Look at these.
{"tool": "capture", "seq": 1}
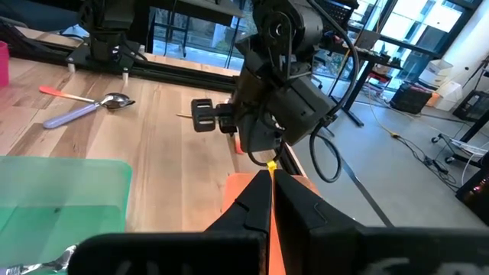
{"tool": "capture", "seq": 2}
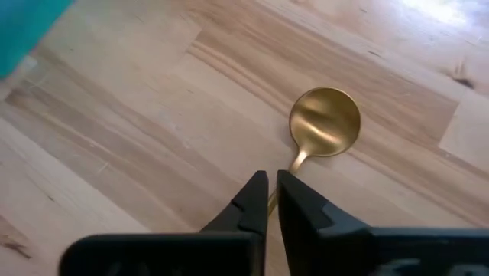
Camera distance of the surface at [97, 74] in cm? approx. 17.4cm
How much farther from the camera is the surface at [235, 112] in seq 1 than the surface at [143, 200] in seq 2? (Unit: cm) 23.1cm
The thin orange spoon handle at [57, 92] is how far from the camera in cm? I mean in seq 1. approx. 45.8cm
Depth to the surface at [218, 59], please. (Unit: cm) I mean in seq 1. approx. 339.4cm
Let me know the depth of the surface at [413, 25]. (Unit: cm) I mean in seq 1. approx. 431.8cm
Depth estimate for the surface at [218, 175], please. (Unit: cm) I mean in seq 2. approx. 15.2cm
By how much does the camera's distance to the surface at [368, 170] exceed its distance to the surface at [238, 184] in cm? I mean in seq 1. approx. 193.9cm
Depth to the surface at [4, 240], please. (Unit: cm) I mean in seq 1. approx. 24.4cm
